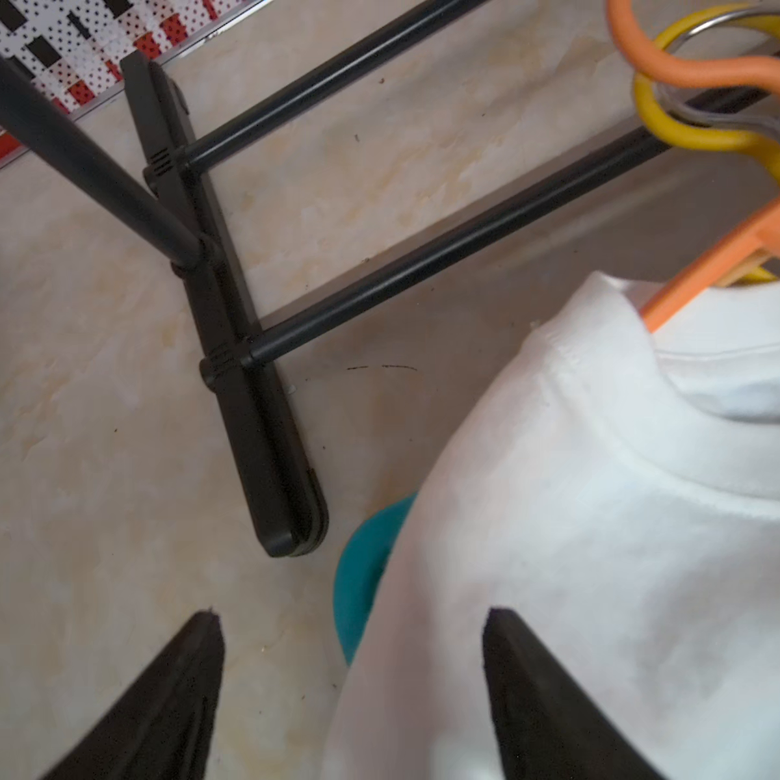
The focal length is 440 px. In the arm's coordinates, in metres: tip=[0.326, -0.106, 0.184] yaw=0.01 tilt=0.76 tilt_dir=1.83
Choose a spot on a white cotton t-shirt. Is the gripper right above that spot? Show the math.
White cotton t-shirt: pixel (700, 491)
Going straight down, the gripper lands at: (379, 600)
Gap right in the picture ≈ 0.091 m
Gap up in the picture ≈ 0.028 m
Picture right, in the arm's axes = (cos(yaw), sin(yaw)) = (cos(0.01), sin(0.01)) = (1.000, 0.010)
Picture up, in the arm's axes = (-sin(yaw), cos(yaw)) = (-0.010, 1.000)
Move = gap right × picture right + gap up × picture up = 0.091 × (1.000, 0.010) + 0.028 × (-0.010, 1.000) = (0.091, 0.029) m
Target = tip + move = (0.326, -0.106) + (0.091, 0.029) = (0.417, -0.077) m
Distance to move = √(0.091² + 0.029²) = 0.096 m
Lined up (within 0.02 m)? 0.096 ≥ 0.02, so no
